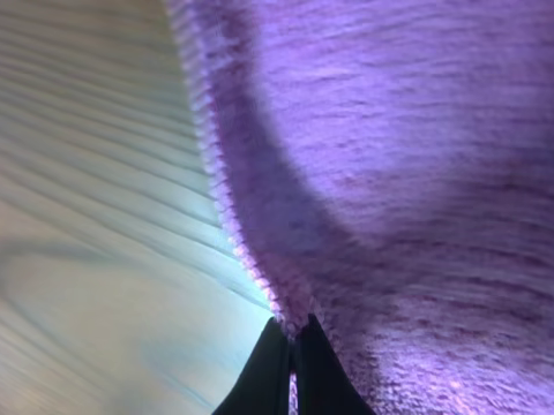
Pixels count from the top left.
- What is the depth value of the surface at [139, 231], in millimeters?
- 123 millimetres.
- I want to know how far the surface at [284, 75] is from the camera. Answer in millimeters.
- 82 millimetres.
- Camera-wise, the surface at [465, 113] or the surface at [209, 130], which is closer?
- The surface at [465, 113].
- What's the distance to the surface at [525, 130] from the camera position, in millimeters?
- 69 millimetres.
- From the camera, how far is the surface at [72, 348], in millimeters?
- 174 millimetres.
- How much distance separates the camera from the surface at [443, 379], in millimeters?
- 96 millimetres.
